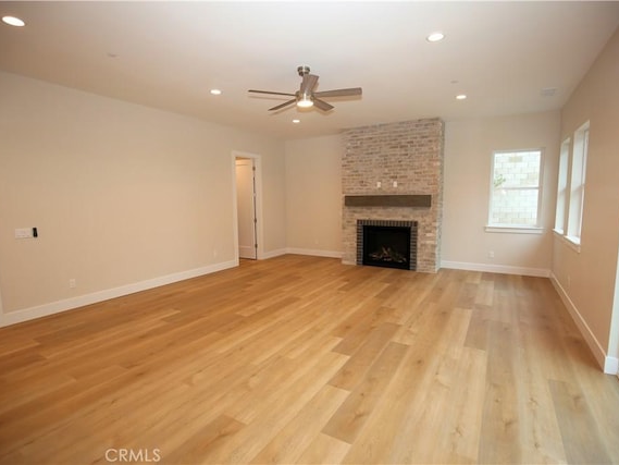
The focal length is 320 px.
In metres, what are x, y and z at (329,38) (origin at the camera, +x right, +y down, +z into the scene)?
(0.18, -1.72, 2.81)

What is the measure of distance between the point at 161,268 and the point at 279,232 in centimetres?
319

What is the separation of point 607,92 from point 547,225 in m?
3.15

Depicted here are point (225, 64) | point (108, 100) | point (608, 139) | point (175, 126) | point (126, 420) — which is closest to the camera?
point (126, 420)

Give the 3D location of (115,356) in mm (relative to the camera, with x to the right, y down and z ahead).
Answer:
(-1795, 1153, 3014)

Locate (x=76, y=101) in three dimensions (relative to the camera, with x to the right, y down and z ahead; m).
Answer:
(-3.01, -1.69, 4.22)

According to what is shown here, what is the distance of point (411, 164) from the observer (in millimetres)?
5984

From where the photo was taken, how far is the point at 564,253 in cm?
436

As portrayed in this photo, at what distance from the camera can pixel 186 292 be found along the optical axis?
4954mm

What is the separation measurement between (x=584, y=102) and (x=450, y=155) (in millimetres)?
2520

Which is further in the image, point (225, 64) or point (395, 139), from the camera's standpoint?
point (395, 139)

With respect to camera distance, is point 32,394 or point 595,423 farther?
point 32,394

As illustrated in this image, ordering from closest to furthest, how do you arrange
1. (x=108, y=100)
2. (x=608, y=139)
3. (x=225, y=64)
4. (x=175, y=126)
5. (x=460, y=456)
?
(x=460, y=456)
(x=608, y=139)
(x=225, y=64)
(x=108, y=100)
(x=175, y=126)

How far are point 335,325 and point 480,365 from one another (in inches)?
59.1

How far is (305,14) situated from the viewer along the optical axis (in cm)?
245

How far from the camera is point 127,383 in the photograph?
8.44 feet

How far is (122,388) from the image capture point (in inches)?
99.0

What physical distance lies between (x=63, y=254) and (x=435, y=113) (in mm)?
5923

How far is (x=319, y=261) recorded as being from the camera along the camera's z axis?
712 cm

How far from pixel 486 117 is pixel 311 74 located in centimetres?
382

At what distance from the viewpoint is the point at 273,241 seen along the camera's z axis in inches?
309

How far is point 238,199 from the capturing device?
7.72m

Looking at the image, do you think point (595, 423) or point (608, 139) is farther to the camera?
point (608, 139)
